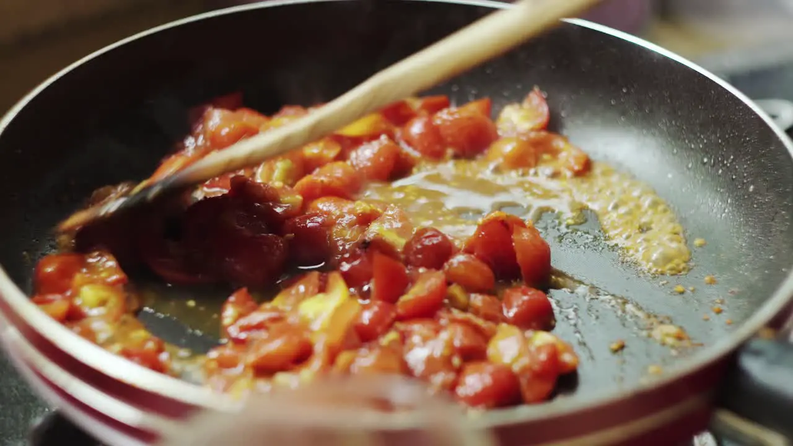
- depth reading for the chopped tomato piece at column 330, row 182 (metres): 0.37
